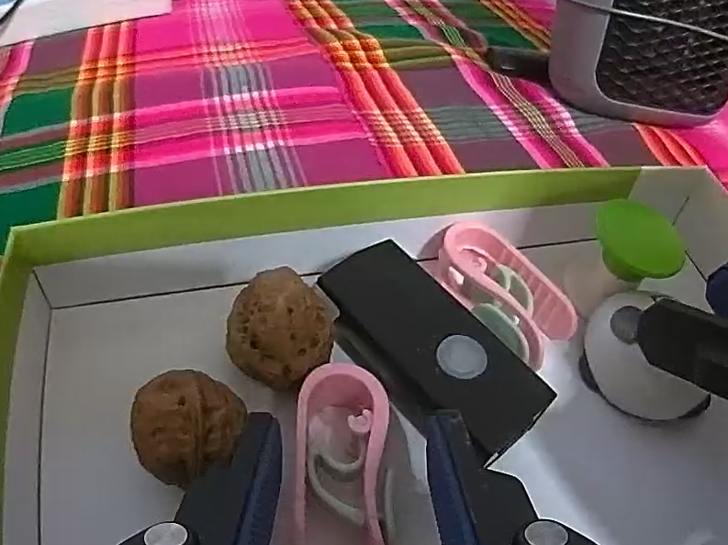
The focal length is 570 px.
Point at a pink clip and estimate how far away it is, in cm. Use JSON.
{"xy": [472, 250], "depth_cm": 17.1}
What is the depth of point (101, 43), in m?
0.27
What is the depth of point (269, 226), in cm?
15.5
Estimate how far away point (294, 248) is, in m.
0.16
